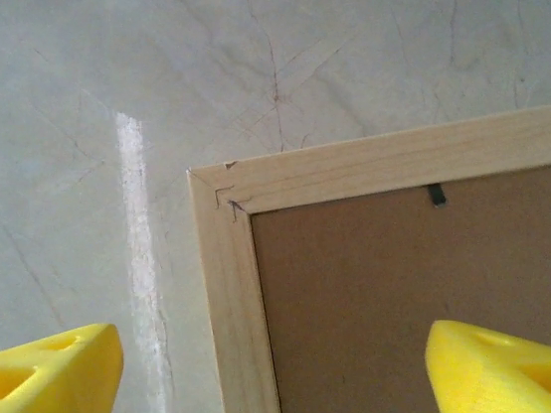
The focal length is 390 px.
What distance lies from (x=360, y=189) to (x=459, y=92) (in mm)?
57

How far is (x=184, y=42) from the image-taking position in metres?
0.155

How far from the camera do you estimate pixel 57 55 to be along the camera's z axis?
158 mm

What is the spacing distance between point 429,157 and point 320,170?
1.37 inches

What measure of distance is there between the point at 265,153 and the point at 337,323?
6.7 centimetres

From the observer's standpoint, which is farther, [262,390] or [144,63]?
[144,63]

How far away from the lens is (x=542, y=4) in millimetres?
144

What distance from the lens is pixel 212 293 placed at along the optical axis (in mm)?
127

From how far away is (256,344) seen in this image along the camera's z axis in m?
0.129

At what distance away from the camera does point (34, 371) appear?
0.069 metres

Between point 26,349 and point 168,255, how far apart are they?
7.7 cm

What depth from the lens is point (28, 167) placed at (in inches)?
6.20

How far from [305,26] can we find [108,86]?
0.083m

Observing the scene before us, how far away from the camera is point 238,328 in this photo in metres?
0.128

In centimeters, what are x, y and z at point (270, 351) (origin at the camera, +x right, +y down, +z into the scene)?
(-0.2, 4.8, 13.0)

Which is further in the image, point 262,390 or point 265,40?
point 265,40

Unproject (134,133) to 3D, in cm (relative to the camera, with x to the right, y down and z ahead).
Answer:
(-5.7, -3.0, 15.5)

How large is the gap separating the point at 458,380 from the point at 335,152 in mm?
73

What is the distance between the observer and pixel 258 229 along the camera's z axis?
13.2 cm

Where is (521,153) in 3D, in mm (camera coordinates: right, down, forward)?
(79, -17, 125)

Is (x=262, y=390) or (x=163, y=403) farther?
(x=163, y=403)
